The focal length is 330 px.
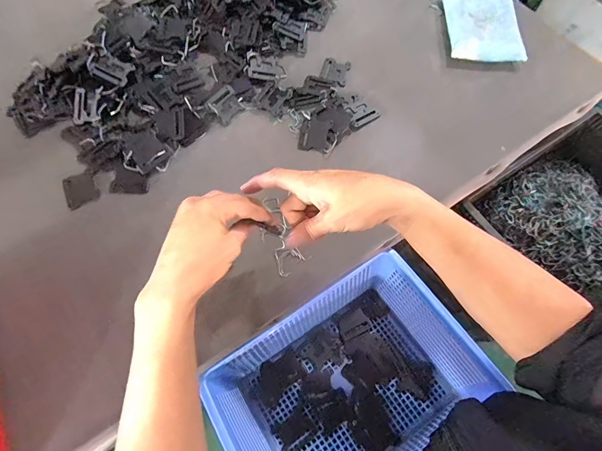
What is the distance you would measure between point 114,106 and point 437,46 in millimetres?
541

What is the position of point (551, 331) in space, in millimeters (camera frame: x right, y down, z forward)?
(213, 91, 280)

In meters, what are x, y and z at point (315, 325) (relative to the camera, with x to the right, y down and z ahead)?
(0.022, 0.153, 0.504)

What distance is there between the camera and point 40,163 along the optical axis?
18.39 inches

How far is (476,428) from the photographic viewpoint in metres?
0.272

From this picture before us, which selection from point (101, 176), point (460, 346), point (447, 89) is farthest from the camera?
point (447, 89)

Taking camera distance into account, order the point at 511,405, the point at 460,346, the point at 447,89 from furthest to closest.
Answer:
the point at 447,89
the point at 460,346
the point at 511,405

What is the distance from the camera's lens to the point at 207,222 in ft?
0.881

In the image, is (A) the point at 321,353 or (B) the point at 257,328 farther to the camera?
(A) the point at 321,353

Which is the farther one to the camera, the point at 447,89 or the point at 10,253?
the point at 447,89

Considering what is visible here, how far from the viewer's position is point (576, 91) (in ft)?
1.790

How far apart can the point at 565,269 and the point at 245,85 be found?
0.602m

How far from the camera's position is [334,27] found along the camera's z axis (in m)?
0.574

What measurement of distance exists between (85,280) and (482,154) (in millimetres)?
590

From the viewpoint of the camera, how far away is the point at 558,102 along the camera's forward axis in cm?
54.1

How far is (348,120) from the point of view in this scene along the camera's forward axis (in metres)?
0.484

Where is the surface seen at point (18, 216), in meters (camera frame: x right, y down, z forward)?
(-0.374, -0.012, 0.436)

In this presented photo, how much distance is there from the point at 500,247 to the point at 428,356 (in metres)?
0.255

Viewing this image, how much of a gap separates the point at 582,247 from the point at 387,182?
476mm

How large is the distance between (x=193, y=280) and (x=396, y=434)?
367mm

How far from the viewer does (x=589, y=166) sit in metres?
0.630

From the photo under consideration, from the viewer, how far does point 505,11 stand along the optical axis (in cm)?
56.2

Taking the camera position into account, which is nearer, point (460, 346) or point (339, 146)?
point (460, 346)
